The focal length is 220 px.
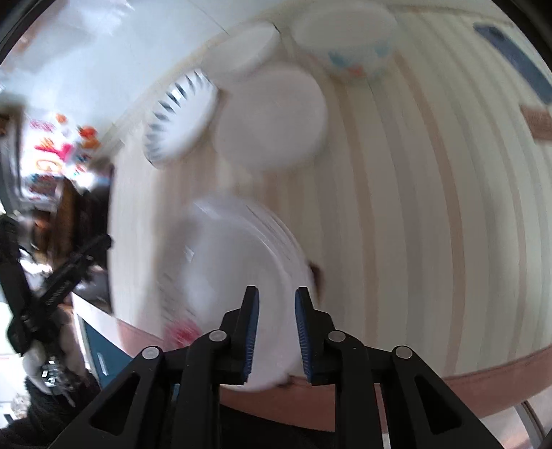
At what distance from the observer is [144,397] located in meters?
0.039

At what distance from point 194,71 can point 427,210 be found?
1.262 ft

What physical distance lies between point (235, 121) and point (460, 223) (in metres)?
0.262

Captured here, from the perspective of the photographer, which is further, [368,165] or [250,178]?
[250,178]

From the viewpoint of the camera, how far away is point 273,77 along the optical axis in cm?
22.5

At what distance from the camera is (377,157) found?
17.5cm

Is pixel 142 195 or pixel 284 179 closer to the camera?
pixel 284 179

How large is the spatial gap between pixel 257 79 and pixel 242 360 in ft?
0.921

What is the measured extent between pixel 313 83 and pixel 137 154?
1.184 feet

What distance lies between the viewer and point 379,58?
14.9 cm

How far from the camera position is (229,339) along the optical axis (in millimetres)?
71

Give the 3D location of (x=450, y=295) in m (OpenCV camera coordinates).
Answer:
(0.144, 0.056, 0.135)

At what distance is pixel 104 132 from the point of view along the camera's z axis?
1.287ft

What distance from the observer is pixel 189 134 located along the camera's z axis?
29.1cm

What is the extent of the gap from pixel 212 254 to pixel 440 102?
28.9 cm

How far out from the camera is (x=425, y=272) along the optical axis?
0.148 meters

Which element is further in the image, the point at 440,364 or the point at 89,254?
the point at 89,254

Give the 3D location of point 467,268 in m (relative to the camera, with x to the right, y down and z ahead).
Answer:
(0.158, 0.034, 0.130)

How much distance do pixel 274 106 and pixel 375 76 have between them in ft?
0.382

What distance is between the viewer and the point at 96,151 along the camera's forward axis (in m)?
0.445

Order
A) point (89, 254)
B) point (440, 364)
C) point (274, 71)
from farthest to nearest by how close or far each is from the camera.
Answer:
point (274, 71) > point (89, 254) > point (440, 364)

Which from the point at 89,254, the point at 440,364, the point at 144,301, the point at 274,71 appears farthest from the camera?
the point at 144,301

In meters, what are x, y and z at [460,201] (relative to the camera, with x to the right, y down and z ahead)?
(0.153, -0.021, 0.139)
